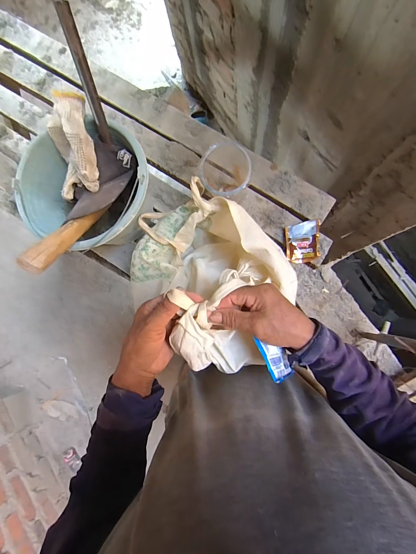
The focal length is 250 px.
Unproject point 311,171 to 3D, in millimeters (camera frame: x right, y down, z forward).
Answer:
(355, -360, 874)

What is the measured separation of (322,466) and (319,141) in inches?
31.54

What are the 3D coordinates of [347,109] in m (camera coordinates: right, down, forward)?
(0.323, -0.385, 0.592)

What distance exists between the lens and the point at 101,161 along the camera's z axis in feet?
1.539

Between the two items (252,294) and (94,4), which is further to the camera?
(94,4)

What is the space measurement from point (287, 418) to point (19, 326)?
5.732 feet

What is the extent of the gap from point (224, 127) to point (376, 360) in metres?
1.453

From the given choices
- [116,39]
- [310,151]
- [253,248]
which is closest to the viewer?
[253,248]

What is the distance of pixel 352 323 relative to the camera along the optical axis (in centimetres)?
126.9

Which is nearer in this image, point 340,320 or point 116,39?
point 340,320

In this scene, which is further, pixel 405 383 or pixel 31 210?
pixel 405 383

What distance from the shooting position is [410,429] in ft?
0.949

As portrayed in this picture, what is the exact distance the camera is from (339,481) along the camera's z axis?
0.649 ft

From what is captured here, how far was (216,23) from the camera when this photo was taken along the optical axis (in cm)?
91.8

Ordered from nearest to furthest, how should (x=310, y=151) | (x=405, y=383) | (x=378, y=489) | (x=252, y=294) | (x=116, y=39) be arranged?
(x=378, y=489), (x=252, y=294), (x=310, y=151), (x=405, y=383), (x=116, y=39)

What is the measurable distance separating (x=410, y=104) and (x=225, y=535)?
26.65 inches

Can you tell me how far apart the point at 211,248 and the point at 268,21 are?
0.610 meters

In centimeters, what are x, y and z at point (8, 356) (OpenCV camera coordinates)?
(-118.6, 47.9, 151.5)

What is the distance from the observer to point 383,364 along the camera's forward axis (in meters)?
1.238

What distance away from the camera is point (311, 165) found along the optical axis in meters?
0.855

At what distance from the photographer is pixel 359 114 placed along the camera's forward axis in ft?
1.875

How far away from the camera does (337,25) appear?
50.5cm

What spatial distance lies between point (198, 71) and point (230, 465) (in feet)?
5.283
